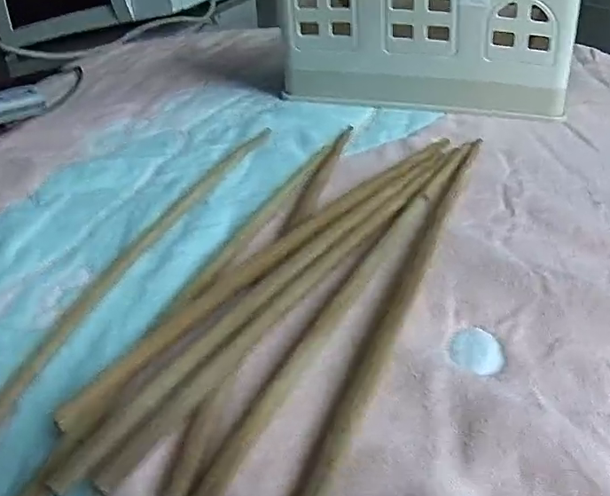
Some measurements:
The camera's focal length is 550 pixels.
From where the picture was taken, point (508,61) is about 316 millimeters away.
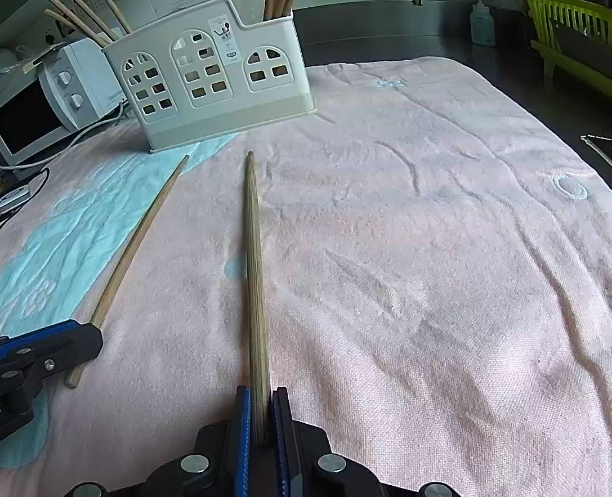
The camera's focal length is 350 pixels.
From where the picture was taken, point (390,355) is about 127 millimeters away.
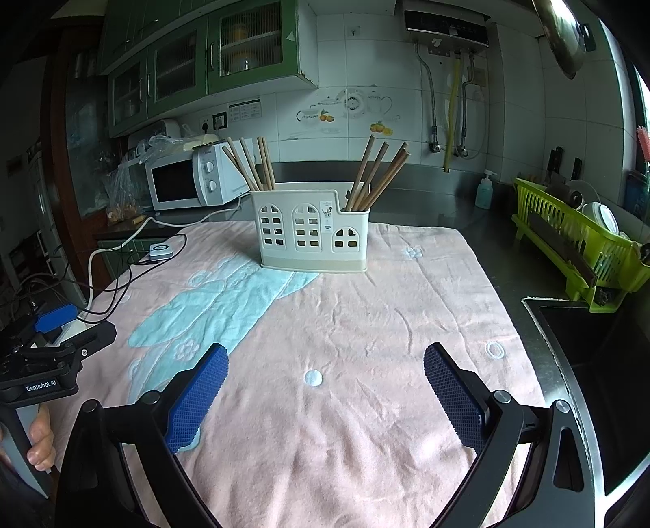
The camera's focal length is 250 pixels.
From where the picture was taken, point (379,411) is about 214 millimeters away.
